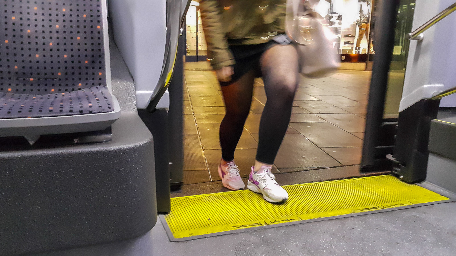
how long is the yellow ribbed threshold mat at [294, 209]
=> The length of the yellow ribbed threshold mat at [294, 209] is about 4.3 ft.
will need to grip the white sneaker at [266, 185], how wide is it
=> A gripper closing on the white sneaker at [266, 185] needs an opening of about 0.3 ft.
